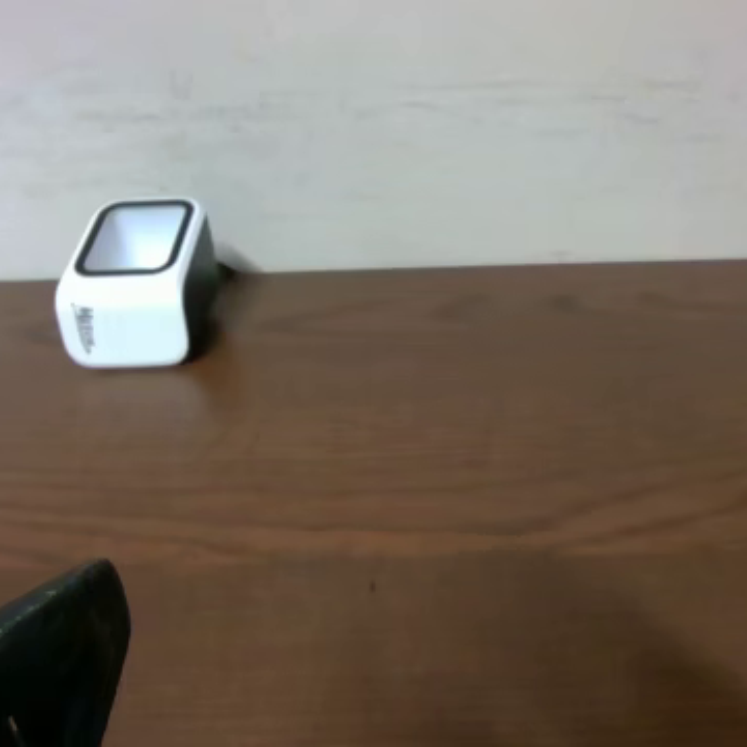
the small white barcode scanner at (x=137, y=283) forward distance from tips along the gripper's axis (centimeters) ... 35.4
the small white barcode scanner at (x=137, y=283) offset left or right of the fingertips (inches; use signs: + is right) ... -8.3
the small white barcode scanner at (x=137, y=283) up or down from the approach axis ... down
